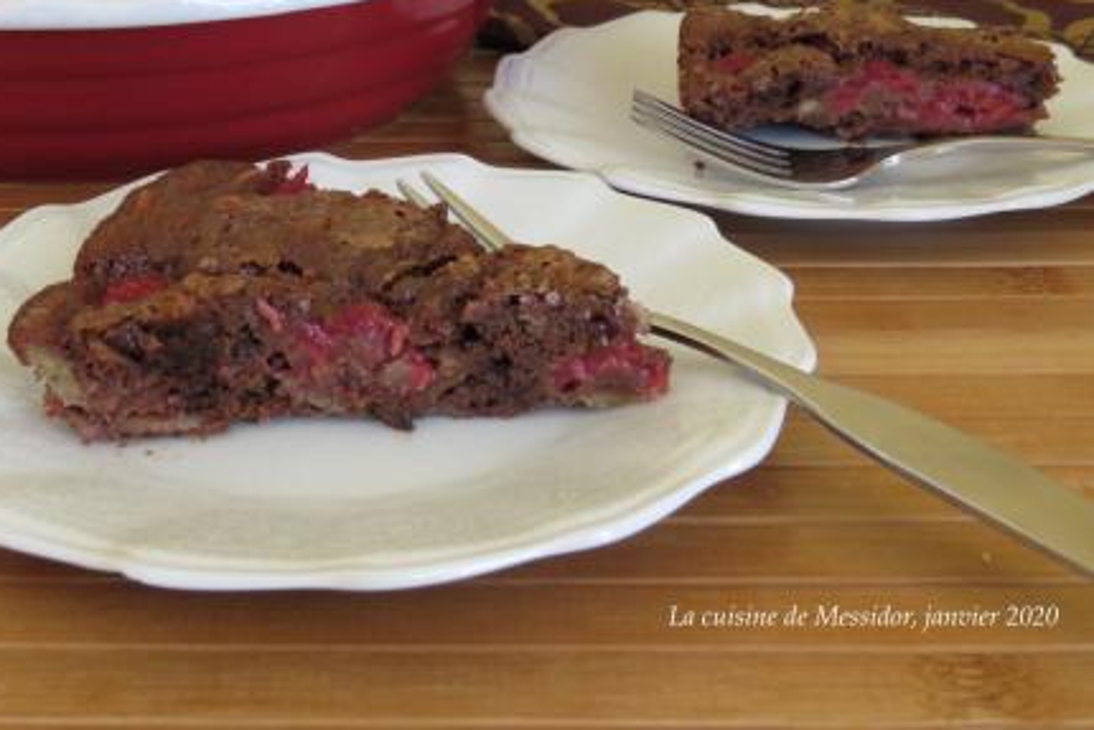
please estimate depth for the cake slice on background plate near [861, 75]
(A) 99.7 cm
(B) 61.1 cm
B
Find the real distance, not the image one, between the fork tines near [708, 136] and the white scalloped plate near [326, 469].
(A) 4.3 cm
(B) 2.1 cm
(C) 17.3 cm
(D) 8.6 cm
C
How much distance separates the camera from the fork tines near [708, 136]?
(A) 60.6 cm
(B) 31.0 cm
A
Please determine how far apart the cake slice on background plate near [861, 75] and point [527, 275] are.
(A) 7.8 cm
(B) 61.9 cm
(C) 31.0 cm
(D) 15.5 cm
D
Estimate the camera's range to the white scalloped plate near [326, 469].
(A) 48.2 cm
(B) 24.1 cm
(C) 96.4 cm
A
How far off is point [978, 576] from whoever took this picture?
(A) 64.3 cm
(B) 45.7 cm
B
